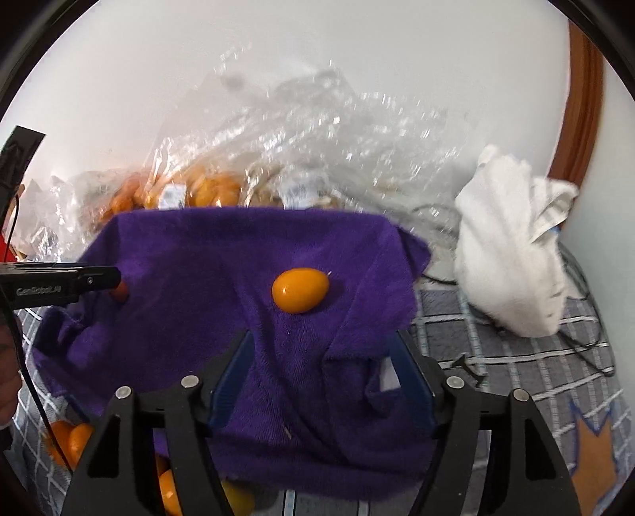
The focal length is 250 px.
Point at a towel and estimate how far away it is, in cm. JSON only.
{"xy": [205, 304], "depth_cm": 18.2}
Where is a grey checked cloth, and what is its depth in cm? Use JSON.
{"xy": [516, 357], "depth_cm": 14.9}
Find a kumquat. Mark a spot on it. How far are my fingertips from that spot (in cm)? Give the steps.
Where the fingertips would meet: pixel (324, 338), depth ≈ 12.9 cm
Kumquat: pixel (301, 290), depth ≈ 16.8 cm
Ahead = object depth − fingertip depth = 16.8 − 12.9 = 3.9 cm
Right of the fingertips ≈ -1.6 cm
Down from the fingertips ≈ -2.3 cm
Total distance = √(ahead² + right² + down²) = √(3.9² + (-1.6)² + (-2.3)²) = 4.8 cm
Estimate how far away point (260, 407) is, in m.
0.130
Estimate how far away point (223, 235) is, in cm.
22.8
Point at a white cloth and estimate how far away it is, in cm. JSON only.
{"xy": [512, 246], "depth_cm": 14.9}
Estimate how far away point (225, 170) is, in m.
0.294
